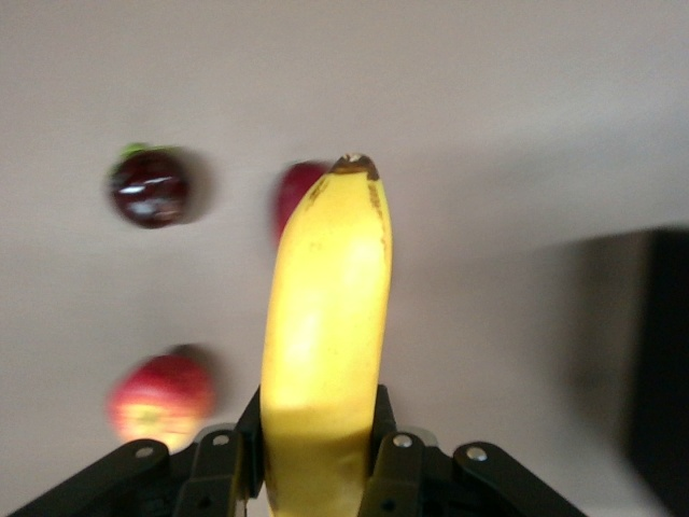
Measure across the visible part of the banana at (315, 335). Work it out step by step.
Real size ≈ 3.4 cm
Edge pixels: (266, 329), (381, 343)
Size in the image = √((381 - 266)² + (343 - 329)²) = 116 px
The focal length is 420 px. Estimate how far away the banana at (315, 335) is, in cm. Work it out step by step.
Distance from the camera = focal length · real size / size in the image = 420 · 3.4 / 116 = 12.3 cm
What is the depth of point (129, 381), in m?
0.319
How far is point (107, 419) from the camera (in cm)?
38.5
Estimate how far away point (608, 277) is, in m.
0.345
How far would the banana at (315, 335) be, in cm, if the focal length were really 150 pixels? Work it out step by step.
Distance from the camera = focal length · real size / size in the image = 150 · 3.4 / 116 = 4.4 cm
